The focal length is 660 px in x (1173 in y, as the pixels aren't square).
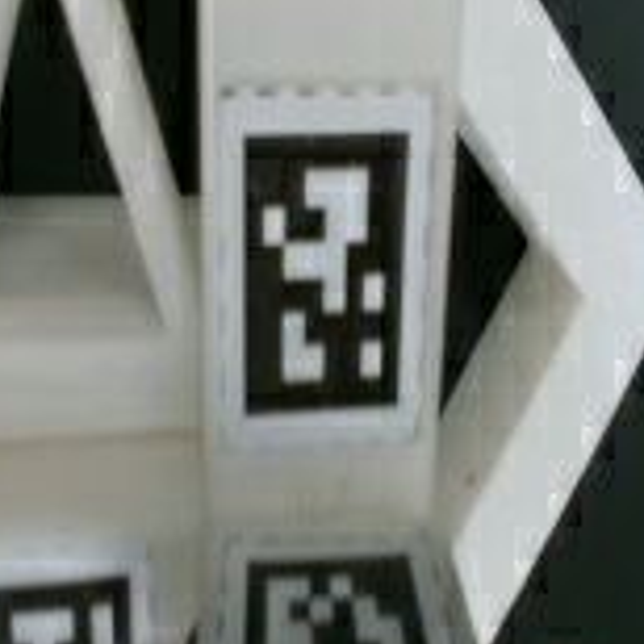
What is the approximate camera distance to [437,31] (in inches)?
3.09

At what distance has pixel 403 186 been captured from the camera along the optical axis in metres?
0.081

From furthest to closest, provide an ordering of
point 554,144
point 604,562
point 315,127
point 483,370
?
point 604,562 > point 483,370 > point 554,144 > point 315,127

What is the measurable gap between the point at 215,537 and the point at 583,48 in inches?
5.73

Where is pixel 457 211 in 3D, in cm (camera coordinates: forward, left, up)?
(18.7, -3.8, 1.7)

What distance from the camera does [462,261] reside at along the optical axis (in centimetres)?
19.0

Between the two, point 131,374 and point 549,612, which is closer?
point 131,374

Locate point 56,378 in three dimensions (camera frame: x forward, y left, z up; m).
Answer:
(0.086, 0.035, -0.004)

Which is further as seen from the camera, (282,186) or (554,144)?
(554,144)

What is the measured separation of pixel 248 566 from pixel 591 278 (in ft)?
0.400

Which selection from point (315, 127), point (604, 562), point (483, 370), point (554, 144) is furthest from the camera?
point (604, 562)

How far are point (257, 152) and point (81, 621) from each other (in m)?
0.041

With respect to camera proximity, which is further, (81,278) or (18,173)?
(18,173)

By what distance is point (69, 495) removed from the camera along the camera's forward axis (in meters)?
0.083

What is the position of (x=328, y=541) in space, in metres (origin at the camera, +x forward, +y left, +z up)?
(0.078, -0.001, -0.015)

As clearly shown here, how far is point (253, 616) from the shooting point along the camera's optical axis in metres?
0.069

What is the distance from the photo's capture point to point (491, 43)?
15.4 centimetres

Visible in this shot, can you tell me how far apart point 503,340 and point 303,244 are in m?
0.119

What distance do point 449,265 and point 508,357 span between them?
2.2cm

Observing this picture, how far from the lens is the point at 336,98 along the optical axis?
3.05 inches

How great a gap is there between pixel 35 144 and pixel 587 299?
138 millimetres

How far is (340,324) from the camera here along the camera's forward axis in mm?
82

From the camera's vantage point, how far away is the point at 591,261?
167 millimetres
